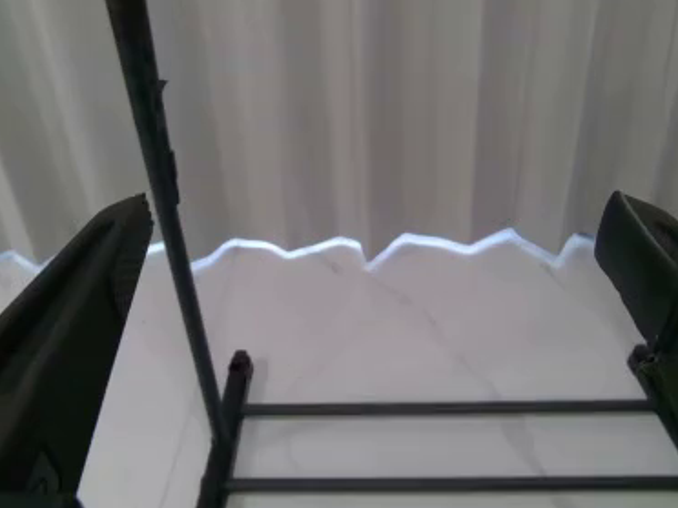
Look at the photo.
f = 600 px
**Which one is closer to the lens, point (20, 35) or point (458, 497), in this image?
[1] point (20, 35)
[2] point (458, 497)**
2

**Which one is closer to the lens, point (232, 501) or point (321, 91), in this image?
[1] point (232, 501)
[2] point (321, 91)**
1

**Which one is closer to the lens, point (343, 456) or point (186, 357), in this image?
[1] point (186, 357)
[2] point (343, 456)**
2

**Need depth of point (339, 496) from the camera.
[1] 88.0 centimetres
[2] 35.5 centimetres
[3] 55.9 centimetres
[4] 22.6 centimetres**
1

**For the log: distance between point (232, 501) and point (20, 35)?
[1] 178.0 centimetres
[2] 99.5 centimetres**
2

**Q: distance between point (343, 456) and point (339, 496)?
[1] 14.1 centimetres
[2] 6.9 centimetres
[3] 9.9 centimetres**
2

